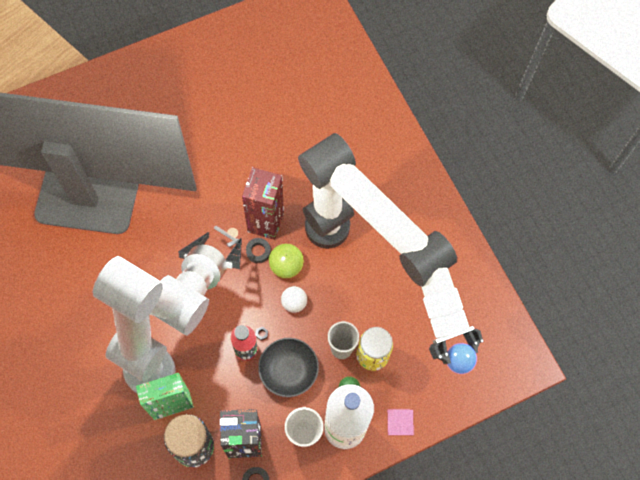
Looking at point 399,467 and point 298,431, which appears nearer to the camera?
point 298,431

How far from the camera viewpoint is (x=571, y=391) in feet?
8.618

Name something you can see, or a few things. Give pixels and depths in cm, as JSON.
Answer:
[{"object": "ball", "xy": [462, 358], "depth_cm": 175.1}, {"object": "bottle", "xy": [348, 416], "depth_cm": 167.0}]

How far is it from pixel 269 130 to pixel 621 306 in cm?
124.5

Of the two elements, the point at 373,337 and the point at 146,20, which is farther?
the point at 146,20

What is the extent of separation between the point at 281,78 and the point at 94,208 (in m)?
0.551

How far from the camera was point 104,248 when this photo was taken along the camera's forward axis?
2.065 m

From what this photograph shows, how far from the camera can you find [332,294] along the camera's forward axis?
80.15 inches

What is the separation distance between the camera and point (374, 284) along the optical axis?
2.046 m

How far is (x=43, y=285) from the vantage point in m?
2.031

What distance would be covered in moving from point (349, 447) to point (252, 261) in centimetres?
46.6

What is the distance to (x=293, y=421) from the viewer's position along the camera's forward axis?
1895mm

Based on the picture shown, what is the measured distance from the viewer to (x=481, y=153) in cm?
289.1

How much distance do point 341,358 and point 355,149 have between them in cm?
51.0

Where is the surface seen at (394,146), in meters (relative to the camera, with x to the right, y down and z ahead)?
(0.177, -0.223, 2.169)

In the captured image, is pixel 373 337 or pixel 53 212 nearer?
pixel 373 337

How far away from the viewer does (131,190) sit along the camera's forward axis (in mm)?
2105

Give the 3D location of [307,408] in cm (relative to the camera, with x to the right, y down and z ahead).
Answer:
(-2.5, 34.4, 185.6)
